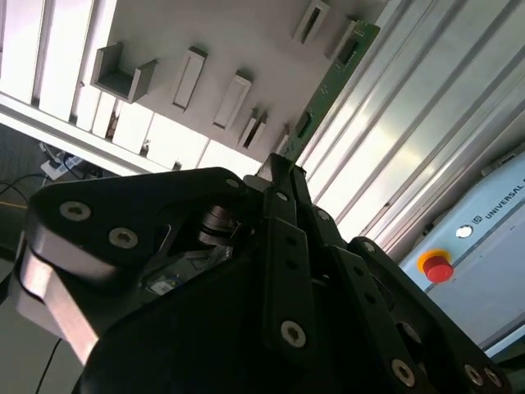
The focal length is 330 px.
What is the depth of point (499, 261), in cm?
37.8
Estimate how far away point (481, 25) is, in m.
0.283
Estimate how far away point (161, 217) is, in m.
0.087
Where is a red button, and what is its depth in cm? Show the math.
Location: (438, 270)
Edges: (429, 259), (446, 280)
Size in pixels = √((446 - 429)² + (280 - 259)²) = 27 px
True size ≈ 3.0 cm
Depth = focal length · true size / size in pixels = 330 · 3.0 / 27 = 36.7 cm
